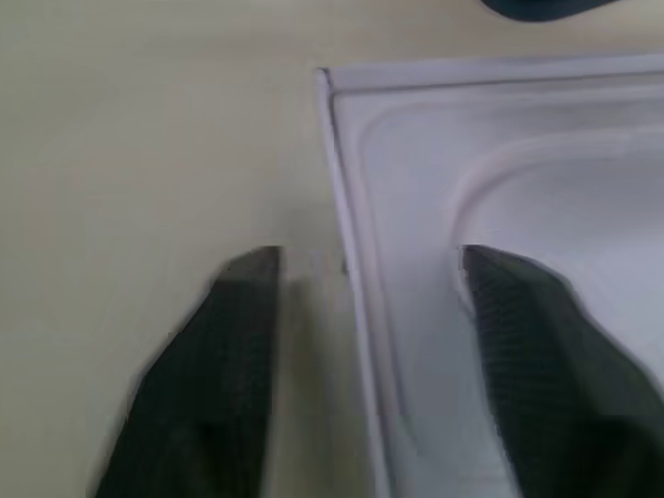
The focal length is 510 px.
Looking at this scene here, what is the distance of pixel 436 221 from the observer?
10.6 cm

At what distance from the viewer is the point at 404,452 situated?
88 mm

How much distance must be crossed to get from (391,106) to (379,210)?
0.98 inches

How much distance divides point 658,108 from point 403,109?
61 mm

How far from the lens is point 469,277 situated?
92mm

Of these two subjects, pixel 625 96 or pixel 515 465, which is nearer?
pixel 515 465

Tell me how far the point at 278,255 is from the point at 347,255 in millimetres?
14

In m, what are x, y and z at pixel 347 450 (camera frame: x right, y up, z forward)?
(0.003, -0.037, 0.095)

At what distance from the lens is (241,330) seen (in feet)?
0.233

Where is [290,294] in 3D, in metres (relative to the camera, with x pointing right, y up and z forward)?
(-0.009, -0.009, 0.106)

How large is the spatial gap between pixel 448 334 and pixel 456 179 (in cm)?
3.4

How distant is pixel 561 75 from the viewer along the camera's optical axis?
118 millimetres

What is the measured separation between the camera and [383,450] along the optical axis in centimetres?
8.8

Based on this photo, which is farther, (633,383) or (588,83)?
(588,83)

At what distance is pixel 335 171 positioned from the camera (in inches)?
4.24

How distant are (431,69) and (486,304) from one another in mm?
60

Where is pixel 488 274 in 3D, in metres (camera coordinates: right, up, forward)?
(0.026, -0.004, 0.084)

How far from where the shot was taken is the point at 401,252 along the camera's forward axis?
0.336 feet

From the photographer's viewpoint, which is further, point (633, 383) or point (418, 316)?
point (418, 316)

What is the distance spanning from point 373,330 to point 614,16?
0.357 ft

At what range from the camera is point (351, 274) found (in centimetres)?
10.0
